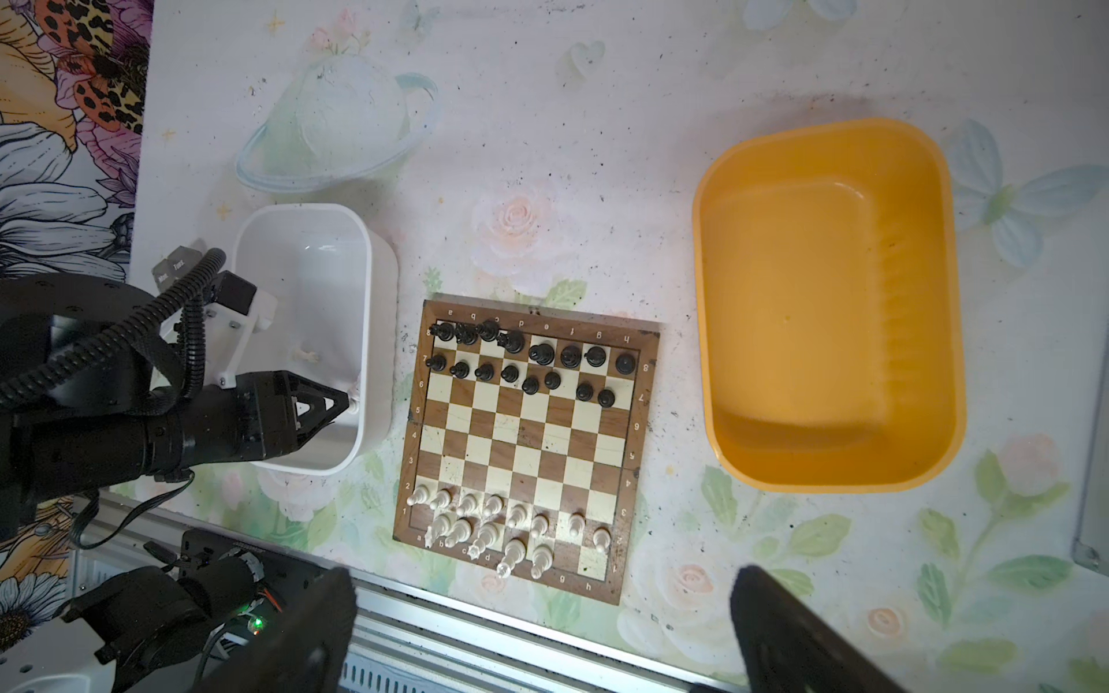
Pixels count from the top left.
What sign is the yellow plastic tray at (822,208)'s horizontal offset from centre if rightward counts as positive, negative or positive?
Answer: positive
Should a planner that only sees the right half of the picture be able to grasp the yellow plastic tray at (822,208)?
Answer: yes
